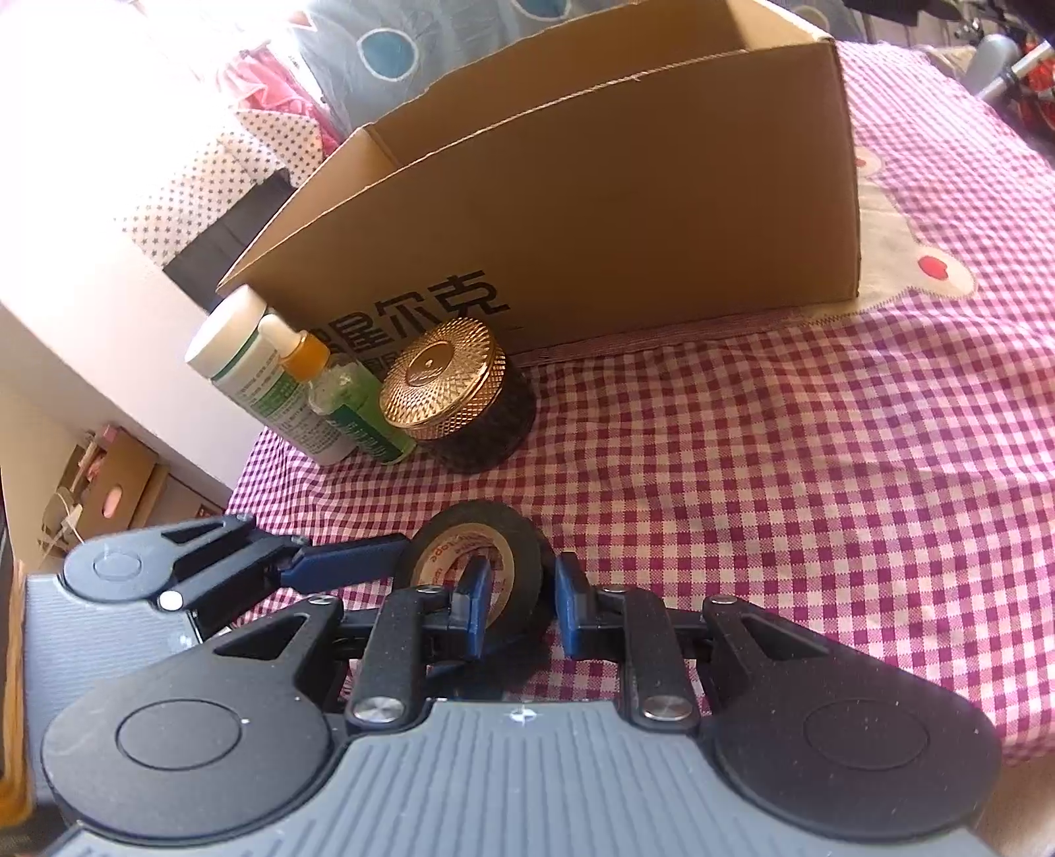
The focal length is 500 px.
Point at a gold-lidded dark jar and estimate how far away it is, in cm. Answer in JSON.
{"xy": [452, 391], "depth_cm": 17.9}
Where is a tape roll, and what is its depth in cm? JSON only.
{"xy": [470, 528], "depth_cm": 15.1}
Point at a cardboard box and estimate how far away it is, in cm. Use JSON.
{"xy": [650, 162], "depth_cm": 13.4}
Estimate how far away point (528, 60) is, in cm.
26.3
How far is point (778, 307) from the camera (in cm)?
17.6
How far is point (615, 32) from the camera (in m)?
0.232
